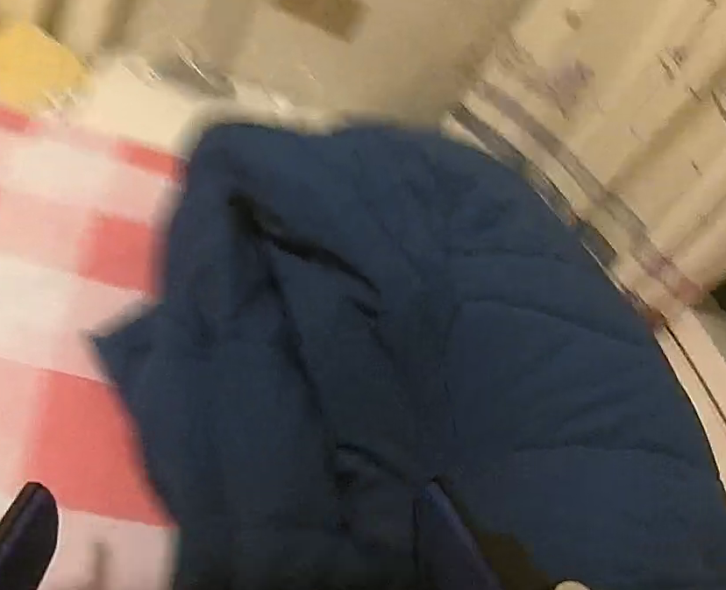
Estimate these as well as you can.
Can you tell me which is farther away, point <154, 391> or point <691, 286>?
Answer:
point <691, 286>
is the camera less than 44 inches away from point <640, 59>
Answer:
yep
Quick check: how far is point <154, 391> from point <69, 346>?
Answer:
about 1.9 inches
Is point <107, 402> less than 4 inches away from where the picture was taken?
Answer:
nope
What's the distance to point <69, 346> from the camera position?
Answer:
about 7.6 inches
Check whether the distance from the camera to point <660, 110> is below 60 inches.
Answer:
yep
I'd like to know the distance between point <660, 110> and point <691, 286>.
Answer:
about 10.5 inches
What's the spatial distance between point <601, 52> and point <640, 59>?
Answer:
about 2.6 inches
